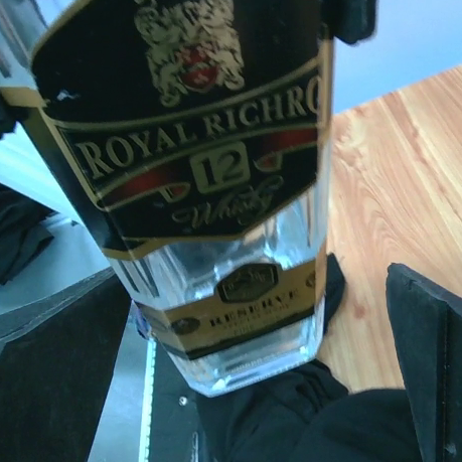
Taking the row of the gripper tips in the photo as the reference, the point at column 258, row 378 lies below it.
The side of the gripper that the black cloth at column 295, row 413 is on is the right.
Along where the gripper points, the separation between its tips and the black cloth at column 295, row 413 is 3.2 cm.
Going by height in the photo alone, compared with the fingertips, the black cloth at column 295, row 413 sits lower.
